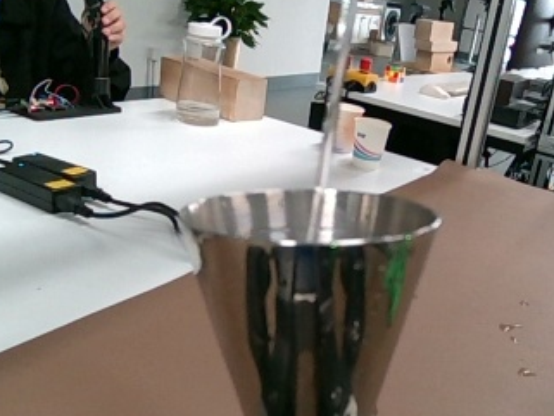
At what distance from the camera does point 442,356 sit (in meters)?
0.604

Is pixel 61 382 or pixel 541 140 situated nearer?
pixel 61 382

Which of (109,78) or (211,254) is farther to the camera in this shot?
(109,78)

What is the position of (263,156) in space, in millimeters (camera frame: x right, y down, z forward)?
(-22, -91, 1209)

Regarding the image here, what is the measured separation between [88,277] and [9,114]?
0.665 m

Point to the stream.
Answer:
(347, 47)

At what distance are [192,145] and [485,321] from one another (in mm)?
694

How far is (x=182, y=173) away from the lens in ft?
3.467

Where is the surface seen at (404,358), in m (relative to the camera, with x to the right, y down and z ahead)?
(0.116, 0.136, 0.594)

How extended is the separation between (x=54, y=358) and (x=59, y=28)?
113.8 cm

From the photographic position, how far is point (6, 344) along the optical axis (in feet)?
1.848

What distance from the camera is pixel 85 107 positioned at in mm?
1345

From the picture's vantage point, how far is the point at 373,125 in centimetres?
121.8

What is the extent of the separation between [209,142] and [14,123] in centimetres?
32.9

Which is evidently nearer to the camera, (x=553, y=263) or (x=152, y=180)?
(x=553, y=263)

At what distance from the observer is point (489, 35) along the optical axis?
1208 mm

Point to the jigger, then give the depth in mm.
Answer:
(311,308), 100 mm

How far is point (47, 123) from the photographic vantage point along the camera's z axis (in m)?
1.234

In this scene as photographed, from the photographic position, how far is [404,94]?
7.082ft
